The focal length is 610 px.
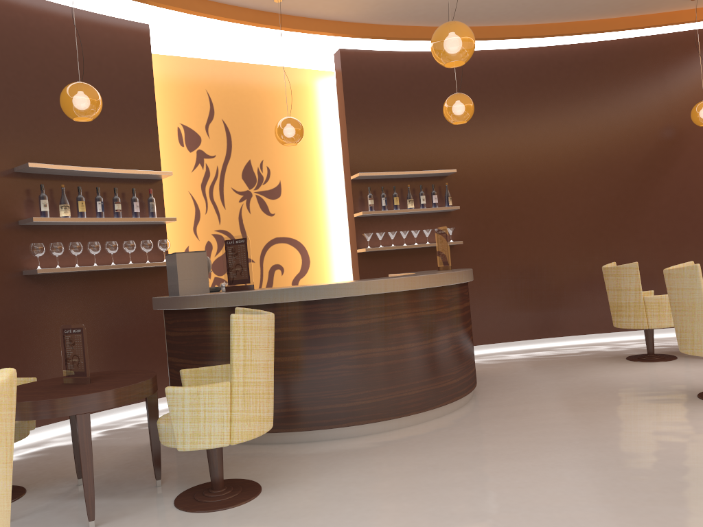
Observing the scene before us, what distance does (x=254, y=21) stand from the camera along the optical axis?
6.40 metres

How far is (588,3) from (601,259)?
3.07 meters

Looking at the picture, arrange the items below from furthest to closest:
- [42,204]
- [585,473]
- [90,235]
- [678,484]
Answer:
[90,235]
[42,204]
[585,473]
[678,484]

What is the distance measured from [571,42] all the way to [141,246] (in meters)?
5.95

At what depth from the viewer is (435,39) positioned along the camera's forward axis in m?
4.01

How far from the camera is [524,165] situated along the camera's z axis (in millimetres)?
7715

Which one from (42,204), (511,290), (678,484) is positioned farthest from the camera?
(511,290)

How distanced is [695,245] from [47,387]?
7.38m

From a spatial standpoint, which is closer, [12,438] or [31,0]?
[12,438]

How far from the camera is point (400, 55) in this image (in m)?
7.46

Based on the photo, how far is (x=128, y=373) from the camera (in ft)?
12.1

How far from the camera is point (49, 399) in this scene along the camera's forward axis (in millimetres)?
3007

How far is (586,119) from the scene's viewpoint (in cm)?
773

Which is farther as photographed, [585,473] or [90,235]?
[90,235]

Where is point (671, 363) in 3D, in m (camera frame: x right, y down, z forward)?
(3.13, 0.98, 5.95)

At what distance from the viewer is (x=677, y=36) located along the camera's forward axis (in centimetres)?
763

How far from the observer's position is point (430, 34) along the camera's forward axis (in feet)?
23.9

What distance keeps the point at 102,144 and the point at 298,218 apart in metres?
2.64

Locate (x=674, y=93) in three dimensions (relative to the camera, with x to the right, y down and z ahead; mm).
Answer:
(4053, -2132, 7639)

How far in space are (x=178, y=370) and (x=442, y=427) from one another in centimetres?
206

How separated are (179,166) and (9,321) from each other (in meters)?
2.67

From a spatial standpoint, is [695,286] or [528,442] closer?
[528,442]

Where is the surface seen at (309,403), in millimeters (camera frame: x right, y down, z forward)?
(-290, 976, 4255)
